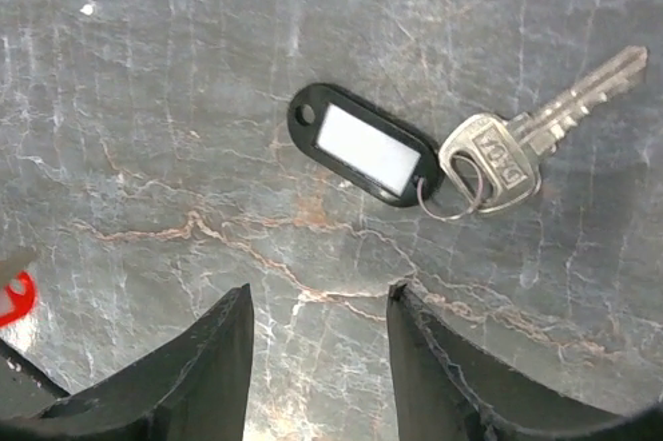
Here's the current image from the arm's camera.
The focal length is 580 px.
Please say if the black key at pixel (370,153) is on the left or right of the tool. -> right
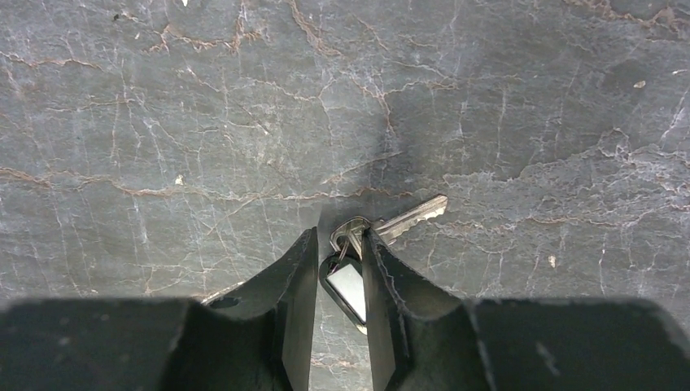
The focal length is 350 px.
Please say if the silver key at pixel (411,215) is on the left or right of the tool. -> right
